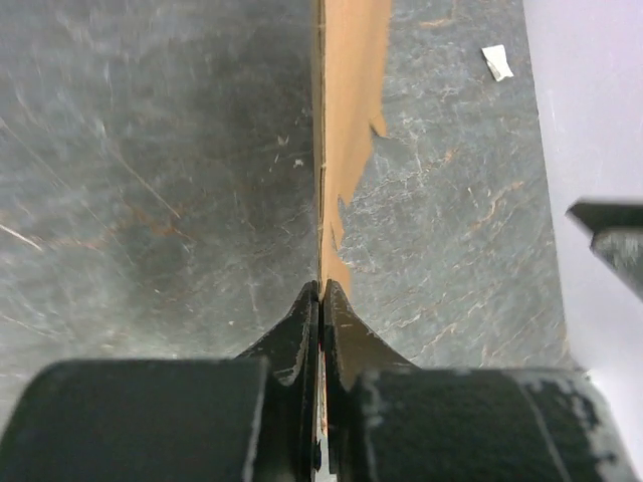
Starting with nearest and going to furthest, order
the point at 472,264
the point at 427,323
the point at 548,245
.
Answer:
the point at 427,323 < the point at 472,264 < the point at 548,245

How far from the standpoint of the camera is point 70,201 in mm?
256

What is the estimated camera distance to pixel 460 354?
1.580 ft

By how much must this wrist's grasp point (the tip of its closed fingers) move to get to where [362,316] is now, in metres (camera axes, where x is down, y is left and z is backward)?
(0.055, -0.037, -0.245)

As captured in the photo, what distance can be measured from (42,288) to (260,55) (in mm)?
252

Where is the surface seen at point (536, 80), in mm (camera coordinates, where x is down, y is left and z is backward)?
(-276, -356, -668)

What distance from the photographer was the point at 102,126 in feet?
0.89

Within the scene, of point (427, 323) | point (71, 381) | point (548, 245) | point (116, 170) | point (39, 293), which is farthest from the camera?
point (548, 245)

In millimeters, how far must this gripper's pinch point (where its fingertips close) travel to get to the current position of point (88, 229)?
194

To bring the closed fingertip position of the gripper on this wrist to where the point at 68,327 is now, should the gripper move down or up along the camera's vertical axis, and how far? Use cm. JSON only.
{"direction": "down", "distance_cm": 3.6}

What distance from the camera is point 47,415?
0.03 meters

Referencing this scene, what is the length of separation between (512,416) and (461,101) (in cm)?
56.3

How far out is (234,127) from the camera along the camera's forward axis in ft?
1.08

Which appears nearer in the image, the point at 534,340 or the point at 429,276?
the point at 429,276

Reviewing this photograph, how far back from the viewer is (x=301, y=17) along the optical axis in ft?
1.25

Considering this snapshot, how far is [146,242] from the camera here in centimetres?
28.1

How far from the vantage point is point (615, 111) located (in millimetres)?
608

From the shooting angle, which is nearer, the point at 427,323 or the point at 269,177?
the point at 269,177

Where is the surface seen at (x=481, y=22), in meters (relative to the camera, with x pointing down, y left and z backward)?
(-0.326, -0.229, -0.580)

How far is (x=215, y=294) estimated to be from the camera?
308mm

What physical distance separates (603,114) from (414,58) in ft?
1.19

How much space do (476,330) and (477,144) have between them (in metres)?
0.25

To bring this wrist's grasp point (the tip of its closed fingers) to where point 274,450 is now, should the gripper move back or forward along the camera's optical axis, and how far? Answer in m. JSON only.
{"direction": "back", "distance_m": 0.103}

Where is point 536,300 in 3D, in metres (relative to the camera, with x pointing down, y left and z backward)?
(0.091, -0.321, -0.603)

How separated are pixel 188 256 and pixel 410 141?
0.29 m

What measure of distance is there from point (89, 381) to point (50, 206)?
27.0 centimetres
